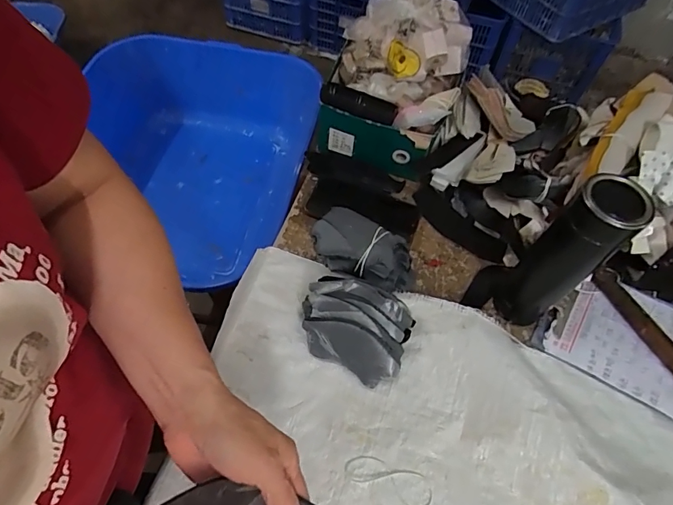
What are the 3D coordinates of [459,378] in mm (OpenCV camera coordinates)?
(147, 151, 511)

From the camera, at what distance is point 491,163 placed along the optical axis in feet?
2.134

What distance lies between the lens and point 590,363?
1.749 feet

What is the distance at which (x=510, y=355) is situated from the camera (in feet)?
1.640

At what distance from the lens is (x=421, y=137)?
0.601m

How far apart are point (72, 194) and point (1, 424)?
5.96 inches

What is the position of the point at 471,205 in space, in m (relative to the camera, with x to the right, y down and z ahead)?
(0.204, -0.070, 0.643)

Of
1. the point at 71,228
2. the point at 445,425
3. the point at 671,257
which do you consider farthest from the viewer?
the point at 671,257

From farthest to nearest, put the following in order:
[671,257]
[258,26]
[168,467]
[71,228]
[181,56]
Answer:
[258,26] → [181,56] → [671,257] → [168,467] → [71,228]

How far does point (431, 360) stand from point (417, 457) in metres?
0.110

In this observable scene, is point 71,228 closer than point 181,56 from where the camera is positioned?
Yes

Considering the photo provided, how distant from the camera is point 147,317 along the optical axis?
0.291m

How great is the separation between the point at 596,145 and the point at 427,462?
471 mm

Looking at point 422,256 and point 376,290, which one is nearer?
point 376,290

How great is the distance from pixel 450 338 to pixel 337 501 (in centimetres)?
22.2

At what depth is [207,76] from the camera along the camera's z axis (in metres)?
1.024

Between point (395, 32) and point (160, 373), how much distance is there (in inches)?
23.68

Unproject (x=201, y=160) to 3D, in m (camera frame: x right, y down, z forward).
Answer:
(-0.324, -0.219, 1.022)

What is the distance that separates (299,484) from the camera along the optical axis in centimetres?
31.6

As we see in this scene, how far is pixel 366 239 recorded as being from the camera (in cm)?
55.1

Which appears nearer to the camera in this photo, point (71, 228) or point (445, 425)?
point (71, 228)

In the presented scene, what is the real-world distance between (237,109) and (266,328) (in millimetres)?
697

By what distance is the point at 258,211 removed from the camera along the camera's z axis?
0.920 metres
